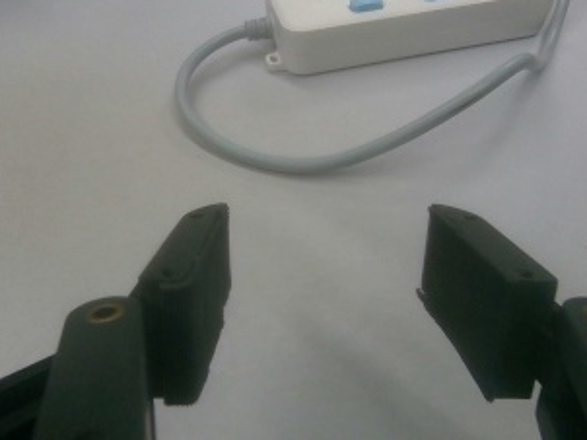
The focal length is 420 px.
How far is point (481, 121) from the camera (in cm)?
21.6
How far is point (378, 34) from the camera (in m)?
0.24
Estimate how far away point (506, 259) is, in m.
0.07
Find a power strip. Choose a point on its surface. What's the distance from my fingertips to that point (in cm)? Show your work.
Where the fingertips would meet: at (324, 230), depth ~ 11.2 cm
Power strip: at (352, 18), depth ~ 23.1 cm
Forward = object depth - fingertip depth = 23.1 - 11.2 = 11.9 cm
Right of the fingertips ~ 2.5 cm
Down from the fingertips ~ -10.9 cm
Distance = sqrt(forward**2 + right**2 + down**2) = sqrt(11.9**2 + 2.5**2 + (-10.9)**2) = 16.3 cm
